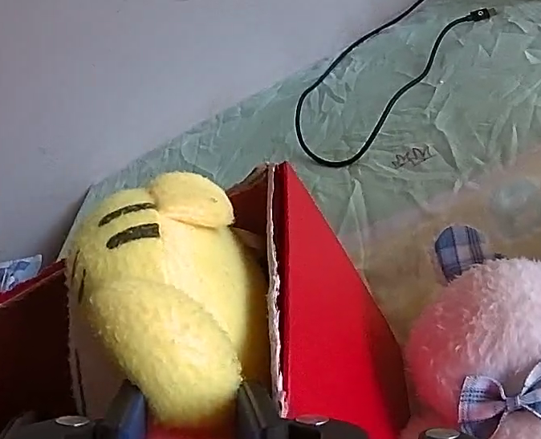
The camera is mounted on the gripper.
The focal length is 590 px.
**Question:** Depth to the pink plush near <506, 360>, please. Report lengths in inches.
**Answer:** 7.8 in from the camera.

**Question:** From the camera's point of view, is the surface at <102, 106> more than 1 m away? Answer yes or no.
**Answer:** no

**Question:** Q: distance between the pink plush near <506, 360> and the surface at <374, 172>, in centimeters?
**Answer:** Around 25.5 cm, point to point.

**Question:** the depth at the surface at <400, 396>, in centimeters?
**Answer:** Looks like 24.9 cm.

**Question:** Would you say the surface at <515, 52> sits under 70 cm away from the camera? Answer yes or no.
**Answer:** yes

